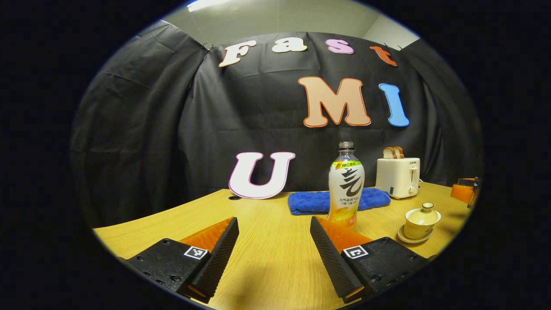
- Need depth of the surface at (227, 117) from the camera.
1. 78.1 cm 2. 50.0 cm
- 1. 78.1 cm
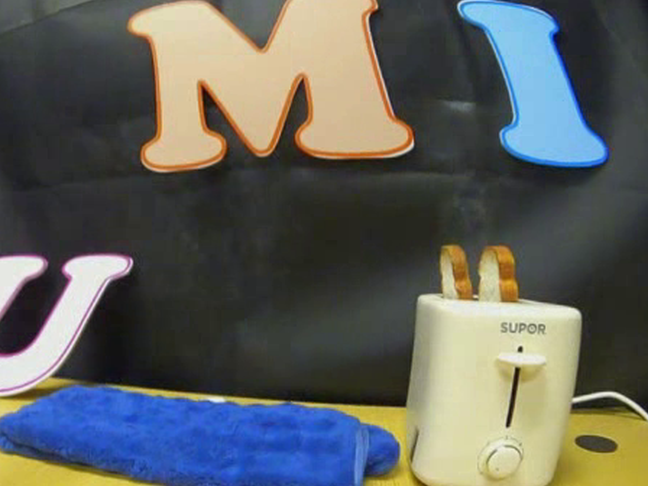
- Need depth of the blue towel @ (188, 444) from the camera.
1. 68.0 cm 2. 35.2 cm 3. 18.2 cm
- 2. 35.2 cm
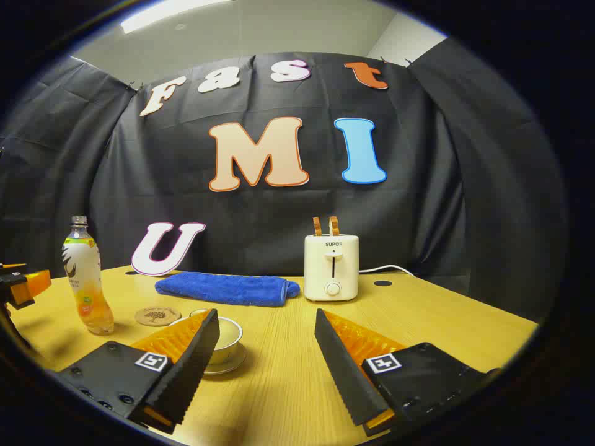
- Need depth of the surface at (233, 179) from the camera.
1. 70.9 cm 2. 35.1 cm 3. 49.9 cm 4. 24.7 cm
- 1. 70.9 cm
